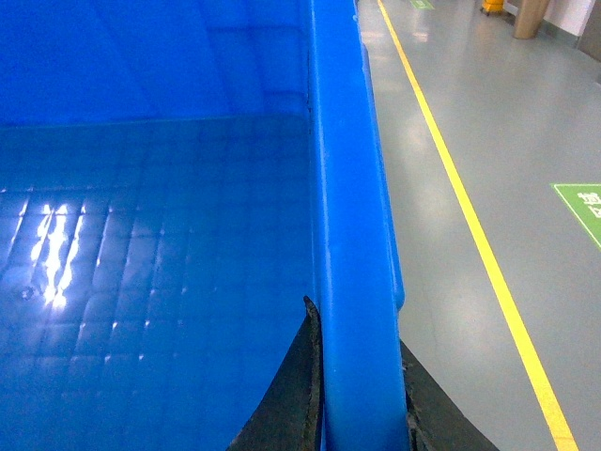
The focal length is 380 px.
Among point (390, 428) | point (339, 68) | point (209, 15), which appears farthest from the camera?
point (209, 15)

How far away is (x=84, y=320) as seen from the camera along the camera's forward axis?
0.801ft

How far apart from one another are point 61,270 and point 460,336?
1.253 m

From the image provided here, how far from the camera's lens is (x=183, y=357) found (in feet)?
0.760

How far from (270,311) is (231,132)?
0.149m

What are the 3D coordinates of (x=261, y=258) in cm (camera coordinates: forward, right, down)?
(26.0, -3.1, 1.7)

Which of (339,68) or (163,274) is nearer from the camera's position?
(339,68)

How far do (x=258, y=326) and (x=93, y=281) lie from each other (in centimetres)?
11.9

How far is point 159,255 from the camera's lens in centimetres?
26.3

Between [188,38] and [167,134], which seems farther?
[167,134]

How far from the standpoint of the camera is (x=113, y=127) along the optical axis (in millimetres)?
310

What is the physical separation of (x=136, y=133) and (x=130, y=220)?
0.256 feet

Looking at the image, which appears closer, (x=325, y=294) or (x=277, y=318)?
(x=325, y=294)

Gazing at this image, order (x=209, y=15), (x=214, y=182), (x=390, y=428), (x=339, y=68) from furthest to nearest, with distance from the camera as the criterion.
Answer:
(x=214, y=182) → (x=209, y=15) → (x=339, y=68) → (x=390, y=428)

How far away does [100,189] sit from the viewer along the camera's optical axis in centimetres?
28.7

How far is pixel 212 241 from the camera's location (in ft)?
0.873

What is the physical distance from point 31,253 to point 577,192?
7.184 feet

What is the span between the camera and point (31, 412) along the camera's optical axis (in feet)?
0.730

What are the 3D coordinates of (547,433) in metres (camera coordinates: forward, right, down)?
(1.036, 0.659, 0.547)

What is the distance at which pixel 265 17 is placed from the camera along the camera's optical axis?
0.735 feet

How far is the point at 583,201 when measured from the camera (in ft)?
5.847

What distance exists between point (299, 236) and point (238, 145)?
3.61 inches

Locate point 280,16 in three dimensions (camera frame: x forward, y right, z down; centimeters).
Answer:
(22.4, -1.6, -13.0)
